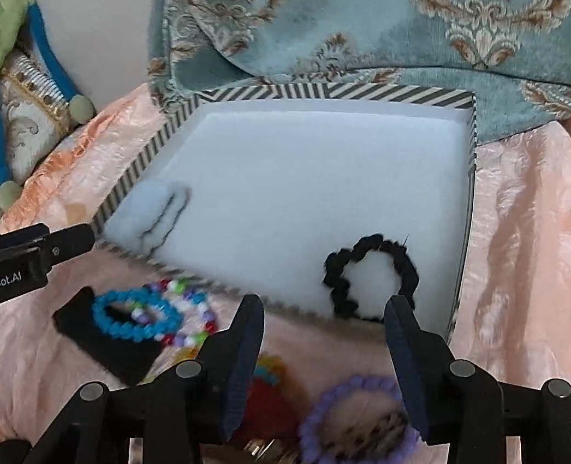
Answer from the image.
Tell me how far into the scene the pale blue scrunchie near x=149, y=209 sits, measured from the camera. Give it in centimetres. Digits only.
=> 28.5
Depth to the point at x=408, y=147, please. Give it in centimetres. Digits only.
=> 27.6
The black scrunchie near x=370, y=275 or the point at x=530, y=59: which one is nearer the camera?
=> black scrunchie near x=370, y=275
